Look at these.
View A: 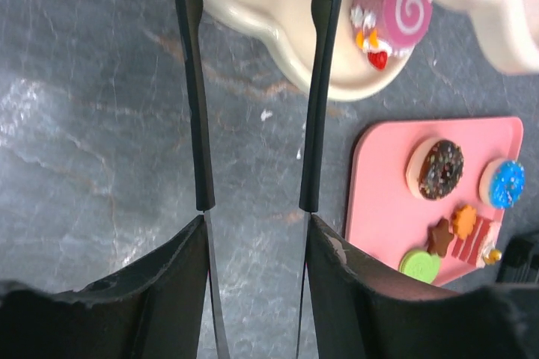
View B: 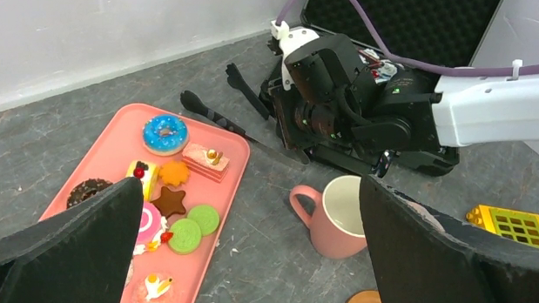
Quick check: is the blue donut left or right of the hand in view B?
Left.

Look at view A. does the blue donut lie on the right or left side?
Right.

